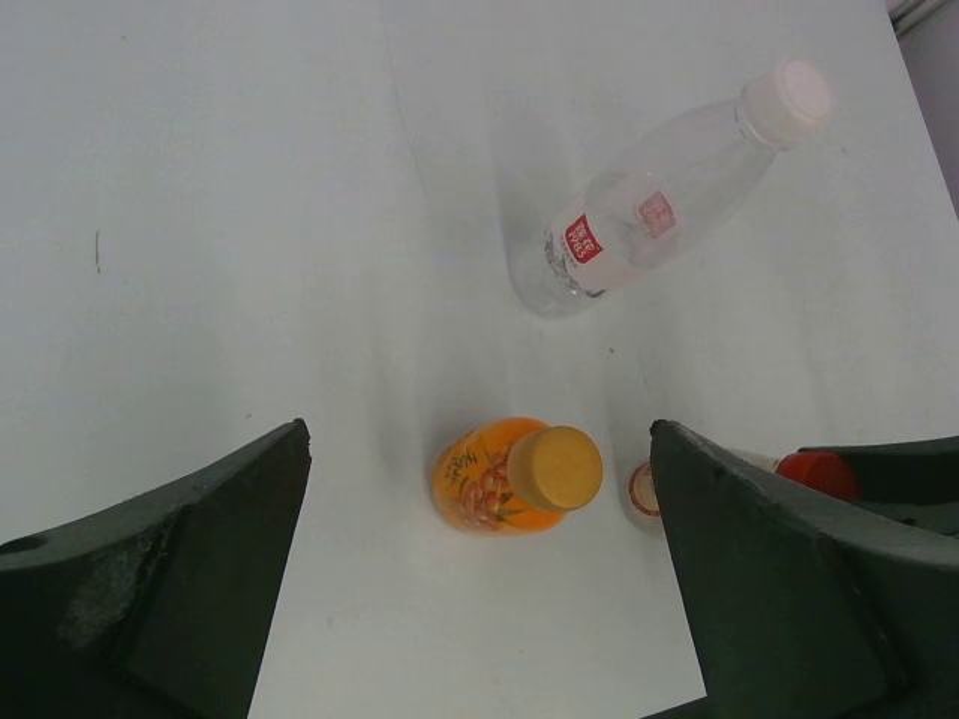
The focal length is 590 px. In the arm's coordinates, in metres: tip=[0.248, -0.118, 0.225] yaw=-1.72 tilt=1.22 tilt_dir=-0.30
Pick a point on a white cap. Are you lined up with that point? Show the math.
White cap: at (787, 104)
Spot straight below the gripper: (344, 500)
Error right in the picture ≈ 0.132 m
Error up in the picture ≈ 0.142 m
Picture right, in the arm's axes = (cos(yaw), sin(yaw)) = (cos(-1.72), sin(-1.72)) = (-0.149, -0.989)
Picture up, in the arm's axes = (-sin(yaw), cos(yaw)) = (0.989, -0.149)
Move = error right · picture right + error up · picture up = 0.132 · (-0.149, -0.989) + 0.142 · (0.989, -0.149) = (0.121, -0.152) m
Target = tip + move = (0.248, -0.118) + (0.121, -0.152) = (0.369, -0.270) m
Distance to move = √(0.121² + (-0.152)²) = 0.194 m
Lined up (within 0.02 m)? 0.194 ≥ 0.02, so no
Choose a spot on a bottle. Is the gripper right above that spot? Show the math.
Bottle: at (681, 180)
Spot straight below the gripper: (344, 500)
Error right in the picture ≈ 0.125 m
Error up in the picture ≈ 0.141 m
Picture right, in the arm's axes = (cos(yaw), sin(yaw)) = (cos(-1.72), sin(-1.72)) = (-0.149, -0.989)
Picture up, in the arm's axes = (-sin(yaw), cos(yaw)) = (0.989, -0.149)
Move = error right · picture right + error up · picture up = 0.125 · (-0.149, -0.989) + 0.141 · (0.989, -0.149) = (0.121, -0.145) m
Target = tip + move = (0.248, -0.118) + (0.121, -0.145) = (0.369, -0.263) m
Distance to move = √(0.121² + (-0.145)²) = 0.189 m
Lined up (within 0.02 m)? 0.189 ≥ 0.02, so no
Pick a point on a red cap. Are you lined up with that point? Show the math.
Red cap: at (824, 472)
Spot straight below the gripper: (344, 500)
Error right in the picture ≈ 0.215 m
Error up in the picture ≈ 0.007 m
Picture right, in the arm's axes = (cos(yaw), sin(yaw)) = (cos(-1.72), sin(-1.72)) = (-0.149, -0.989)
Picture up, in the arm's axes = (-sin(yaw), cos(yaw)) = (0.989, -0.149)
Move = error right · picture right + error up · picture up = 0.215 · (-0.149, -0.989) + 0.007 · (0.989, -0.149) = (-0.025, -0.214) m
Target = tip + move = (0.248, -0.118) + (-0.025, -0.214) = (0.223, -0.332) m
Distance to move = √((-0.025)² + (-0.214)²) = 0.215 m
Lined up (within 0.02 m)? 0.215 ≥ 0.02, so no
